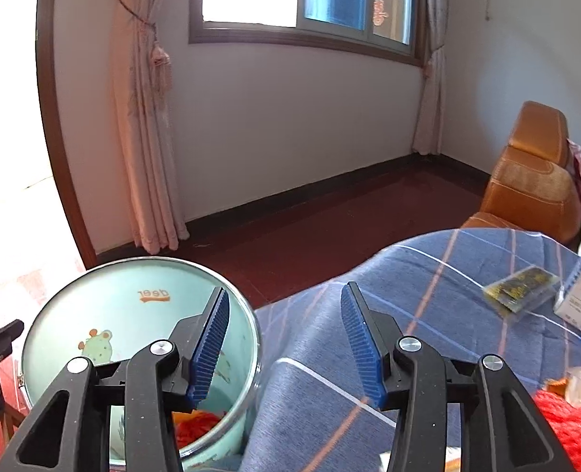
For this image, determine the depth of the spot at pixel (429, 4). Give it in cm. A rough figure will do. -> 150 centimetres
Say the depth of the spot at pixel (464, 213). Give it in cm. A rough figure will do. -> 170 centimetres
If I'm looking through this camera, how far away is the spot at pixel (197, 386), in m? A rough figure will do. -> 0.07 metres
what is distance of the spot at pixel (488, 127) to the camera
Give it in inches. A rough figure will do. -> 74 inches
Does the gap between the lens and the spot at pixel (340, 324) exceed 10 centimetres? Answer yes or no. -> Yes
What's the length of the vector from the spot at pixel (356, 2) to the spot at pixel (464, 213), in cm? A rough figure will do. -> 151 centimetres
